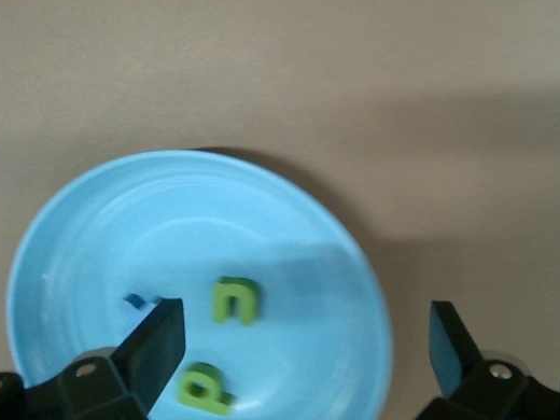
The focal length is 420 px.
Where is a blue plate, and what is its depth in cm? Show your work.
Pixel: (82, 226)
Edge pixels: (9, 285), (377, 285)
Size in the image = 377 - 9 = 368 px
Physical size ≈ 19.0 cm
Depth = focal length · physical size / size in the image = 420 · 19.0 / 368 = 21.7 cm
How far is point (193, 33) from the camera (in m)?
0.212
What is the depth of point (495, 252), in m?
0.215
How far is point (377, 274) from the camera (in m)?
0.222
